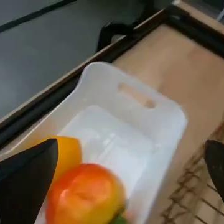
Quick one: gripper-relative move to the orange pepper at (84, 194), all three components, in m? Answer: 0.036 metres left, then 0.069 metres down, then 0.042 metres forward
